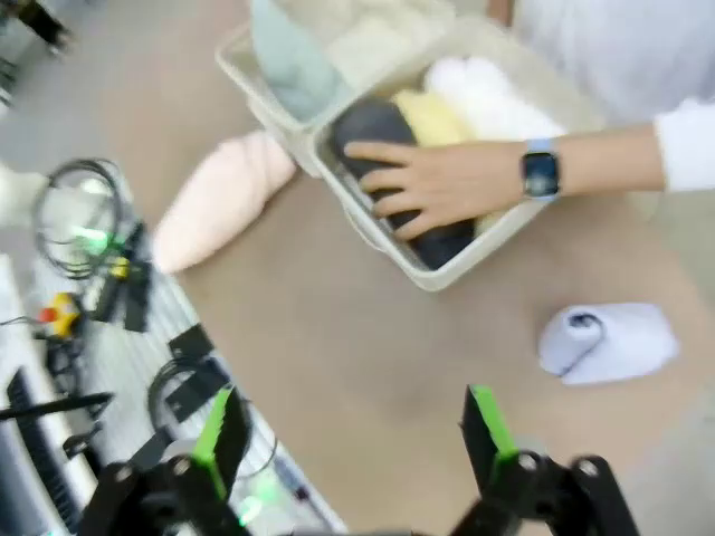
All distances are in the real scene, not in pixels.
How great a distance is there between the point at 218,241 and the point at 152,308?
351 millimetres

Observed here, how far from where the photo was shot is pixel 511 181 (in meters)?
0.351

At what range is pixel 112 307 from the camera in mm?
788

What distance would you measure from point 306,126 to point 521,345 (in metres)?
0.374

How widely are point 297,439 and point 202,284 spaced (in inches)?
10.72

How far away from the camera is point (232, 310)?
0.574m

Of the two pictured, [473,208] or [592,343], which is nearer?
[592,343]

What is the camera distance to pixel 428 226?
395 millimetres

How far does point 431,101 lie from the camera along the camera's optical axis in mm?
464

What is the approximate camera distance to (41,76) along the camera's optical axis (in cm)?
234.5

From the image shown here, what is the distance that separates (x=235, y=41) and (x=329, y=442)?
0.579 meters

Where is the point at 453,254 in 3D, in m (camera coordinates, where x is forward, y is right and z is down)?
(0.442, 0.106, -0.026)

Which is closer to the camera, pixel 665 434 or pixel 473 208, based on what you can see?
pixel 473 208

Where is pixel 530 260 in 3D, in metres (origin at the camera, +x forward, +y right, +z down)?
(0.491, 0.223, -0.022)

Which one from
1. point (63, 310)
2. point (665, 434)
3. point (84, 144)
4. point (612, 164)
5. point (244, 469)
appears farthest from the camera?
point (84, 144)

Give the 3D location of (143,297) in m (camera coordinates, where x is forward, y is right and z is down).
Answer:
(0.779, -0.455, 0.043)

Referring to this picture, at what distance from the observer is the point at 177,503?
8.2 centimetres

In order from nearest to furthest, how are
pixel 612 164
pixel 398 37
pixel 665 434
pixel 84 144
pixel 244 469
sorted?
1. pixel 612 164
2. pixel 665 434
3. pixel 398 37
4. pixel 244 469
5. pixel 84 144

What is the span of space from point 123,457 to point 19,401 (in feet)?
1.169

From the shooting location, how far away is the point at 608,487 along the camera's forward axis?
0.078 meters

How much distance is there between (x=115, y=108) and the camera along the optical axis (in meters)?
0.709

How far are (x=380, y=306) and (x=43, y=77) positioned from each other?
143.58 inches

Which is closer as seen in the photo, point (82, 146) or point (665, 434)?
point (665, 434)
